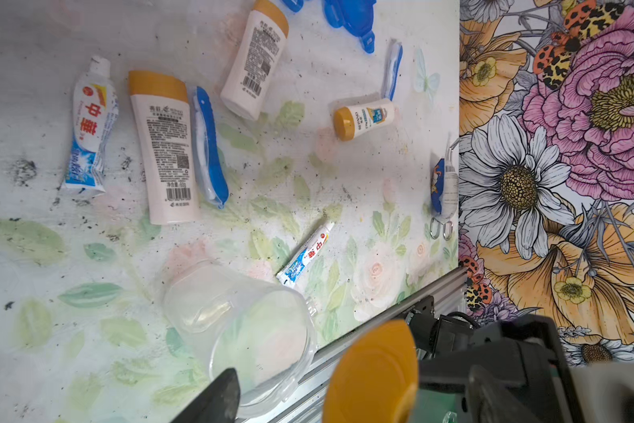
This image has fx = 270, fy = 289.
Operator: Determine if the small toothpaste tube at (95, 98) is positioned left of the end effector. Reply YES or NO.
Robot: YES
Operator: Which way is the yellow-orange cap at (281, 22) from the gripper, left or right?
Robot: Left
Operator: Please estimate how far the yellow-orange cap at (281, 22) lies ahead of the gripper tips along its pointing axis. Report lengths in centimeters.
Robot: 30.4 centimeters
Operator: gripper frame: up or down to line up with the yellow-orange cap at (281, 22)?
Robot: Up
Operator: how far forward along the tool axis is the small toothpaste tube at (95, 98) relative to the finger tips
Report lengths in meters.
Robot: 0.165 meters
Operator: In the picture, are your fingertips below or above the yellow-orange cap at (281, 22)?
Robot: Below
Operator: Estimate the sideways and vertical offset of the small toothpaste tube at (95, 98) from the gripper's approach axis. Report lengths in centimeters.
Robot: 20.1 centimeters left, then 8.1 centimeters up
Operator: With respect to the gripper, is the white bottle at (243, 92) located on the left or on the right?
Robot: Left
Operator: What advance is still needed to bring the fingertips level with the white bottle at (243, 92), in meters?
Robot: 0.238 meters
